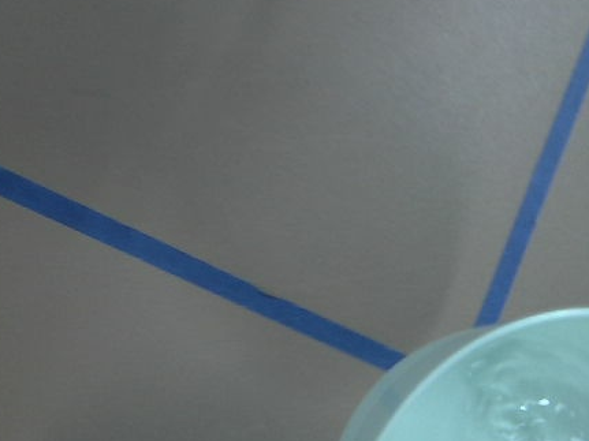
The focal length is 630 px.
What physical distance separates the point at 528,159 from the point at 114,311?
0.186 metres

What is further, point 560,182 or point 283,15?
point 560,182

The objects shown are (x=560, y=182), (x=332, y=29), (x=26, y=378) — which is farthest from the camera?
(x=560, y=182)

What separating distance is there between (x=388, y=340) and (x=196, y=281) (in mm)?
84

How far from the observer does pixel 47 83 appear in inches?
9.22

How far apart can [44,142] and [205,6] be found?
8.1 cm

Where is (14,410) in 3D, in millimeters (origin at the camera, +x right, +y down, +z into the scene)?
(-103, 70, 233)

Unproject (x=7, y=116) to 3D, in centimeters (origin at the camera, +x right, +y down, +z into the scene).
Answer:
(-10.6, -3.8, 23.1)

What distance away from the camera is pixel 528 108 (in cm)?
27.9

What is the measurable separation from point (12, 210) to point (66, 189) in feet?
0.067

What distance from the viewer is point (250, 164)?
252mm

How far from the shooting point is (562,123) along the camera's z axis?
0.283 metres

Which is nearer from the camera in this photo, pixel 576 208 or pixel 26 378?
pixel 26 378

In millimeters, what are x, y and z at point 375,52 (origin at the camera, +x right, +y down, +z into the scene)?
(33, -70, 263)

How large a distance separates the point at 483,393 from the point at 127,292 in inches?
5.32

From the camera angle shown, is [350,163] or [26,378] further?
[350,163]

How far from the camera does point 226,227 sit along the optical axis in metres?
0.250

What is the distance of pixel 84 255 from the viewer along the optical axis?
23.8 centimetres

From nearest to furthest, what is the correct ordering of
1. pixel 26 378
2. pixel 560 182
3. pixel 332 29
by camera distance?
pixel 26 378, pixel 332 29, pixel 560 182

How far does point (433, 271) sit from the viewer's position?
0.270 meters

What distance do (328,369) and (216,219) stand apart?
0.251 ft

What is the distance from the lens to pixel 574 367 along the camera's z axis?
21.7 centimetres

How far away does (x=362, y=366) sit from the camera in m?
0.263
